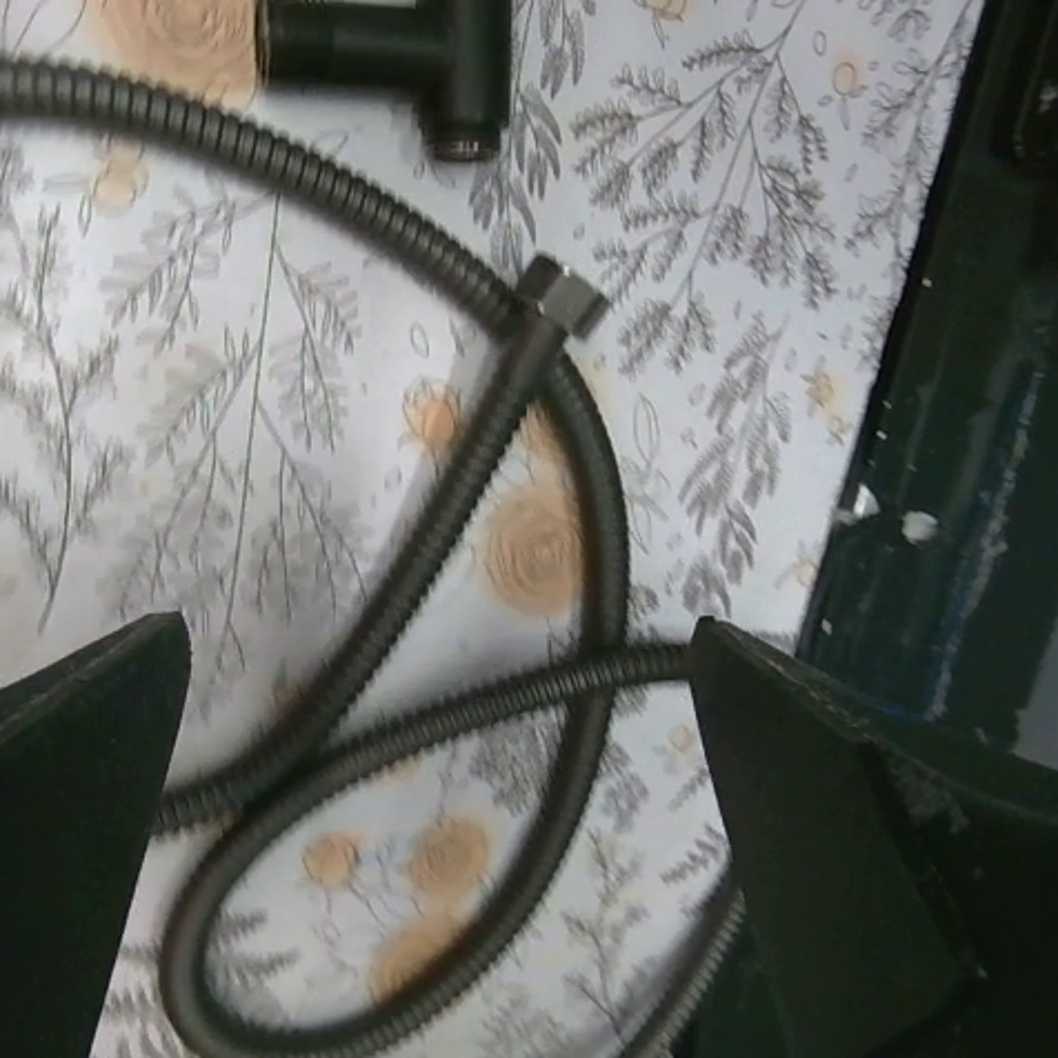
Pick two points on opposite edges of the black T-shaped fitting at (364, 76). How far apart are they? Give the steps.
Real size ≈ 6.1 cm
Endpoints: (258, 76), (510, 76)
Size in the image = 510 - 258 = 252 px
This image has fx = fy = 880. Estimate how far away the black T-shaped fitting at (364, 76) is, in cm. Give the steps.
Depth = focal length · real size / size in the image = 880 · 6.1 / 252 = 21.3 cm
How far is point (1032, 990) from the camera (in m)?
0.07
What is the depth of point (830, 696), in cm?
10.6
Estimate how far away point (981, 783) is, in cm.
7.9
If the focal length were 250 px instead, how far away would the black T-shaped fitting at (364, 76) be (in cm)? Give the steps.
Depth = focal length · real size / size in the image = 250 · 6.1 / 252 = 6.1 cm
